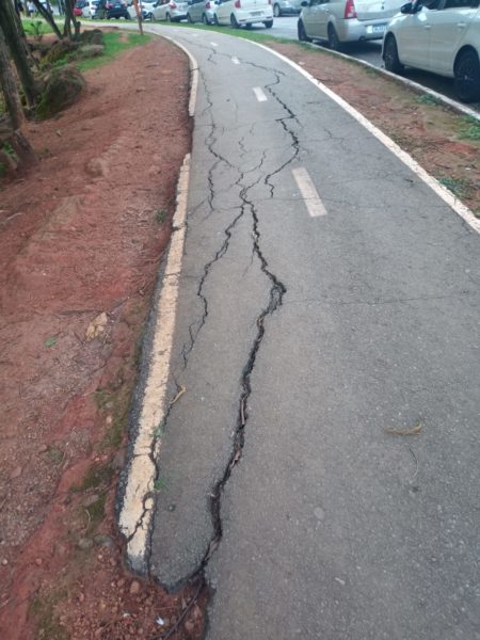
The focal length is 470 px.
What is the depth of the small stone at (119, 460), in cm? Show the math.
Endpoints: (120, 449), (117, 469)
Actual size ≈ 13.1 cm
Apparent size = √((120 - 117)² + (469 - 449)²) = 20 px
Distance = focal length × actual size / apparent size = 470 × 13.1 / 20 = 307.9 cm
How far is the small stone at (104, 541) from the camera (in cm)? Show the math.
Endpoints: (93, 540), (113, 540)
Actual size ≈ 10.3 cm
Apparent size = 113 - 93 = 20 px
Distance = focal length × actual size / apparent size = 470 × 10.3 / 20 = 242.1 cm
